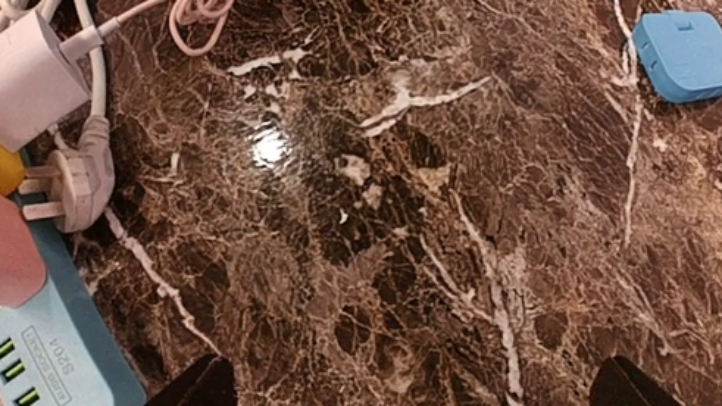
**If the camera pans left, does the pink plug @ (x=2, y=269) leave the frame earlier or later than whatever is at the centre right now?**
Later.

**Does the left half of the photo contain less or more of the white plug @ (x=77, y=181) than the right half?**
More.

